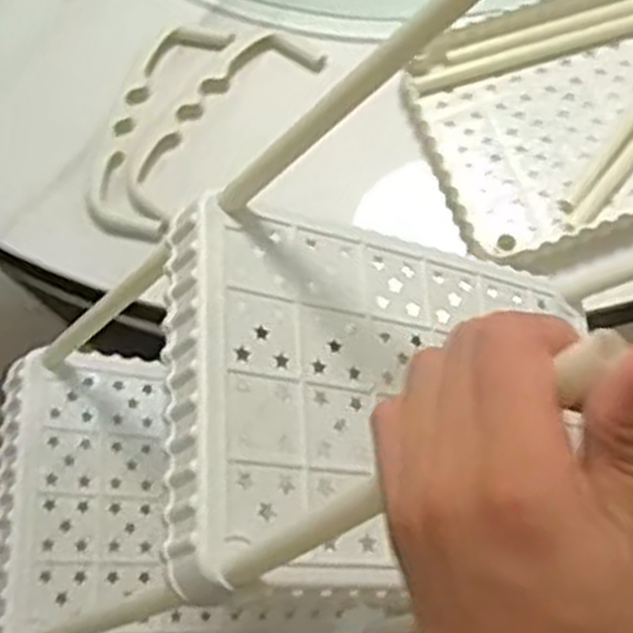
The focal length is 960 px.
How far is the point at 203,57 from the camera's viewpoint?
2.588 ft

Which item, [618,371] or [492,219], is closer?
[618,371]

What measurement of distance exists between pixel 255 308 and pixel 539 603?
0.25 meters

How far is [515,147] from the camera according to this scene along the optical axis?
73.4 cm

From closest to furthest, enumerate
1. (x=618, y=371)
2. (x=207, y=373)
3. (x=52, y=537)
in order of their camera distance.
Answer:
1. (x=618, y=371)
2. (x=207, y=373)
3. (x=52, y=537)

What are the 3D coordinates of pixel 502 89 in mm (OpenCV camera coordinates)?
(149, -183, 757)

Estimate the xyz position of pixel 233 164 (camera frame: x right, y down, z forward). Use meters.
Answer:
(-0.067, -0.122, 0.776)

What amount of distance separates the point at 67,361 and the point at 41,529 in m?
0.11

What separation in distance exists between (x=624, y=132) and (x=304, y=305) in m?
0.37

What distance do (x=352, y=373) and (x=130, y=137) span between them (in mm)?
377

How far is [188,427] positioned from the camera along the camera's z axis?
43.5 centimetres

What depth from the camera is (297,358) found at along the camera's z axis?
0.47 m

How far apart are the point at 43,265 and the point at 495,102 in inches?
14.79

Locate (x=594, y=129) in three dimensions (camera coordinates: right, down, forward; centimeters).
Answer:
(21.7, -14.6, 73.3)

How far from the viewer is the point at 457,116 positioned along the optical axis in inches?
29.73

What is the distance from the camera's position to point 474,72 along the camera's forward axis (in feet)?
2.48

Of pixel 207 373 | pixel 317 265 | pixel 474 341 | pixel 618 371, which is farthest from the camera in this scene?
pixel 317 265

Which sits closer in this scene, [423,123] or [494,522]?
[494,522]

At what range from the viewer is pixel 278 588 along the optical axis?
42.5 cm

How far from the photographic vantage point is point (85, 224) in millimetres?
776

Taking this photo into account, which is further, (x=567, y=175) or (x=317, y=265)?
(x=567, y=175)

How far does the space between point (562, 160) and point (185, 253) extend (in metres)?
0.37

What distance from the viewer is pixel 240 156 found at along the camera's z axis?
778 mm
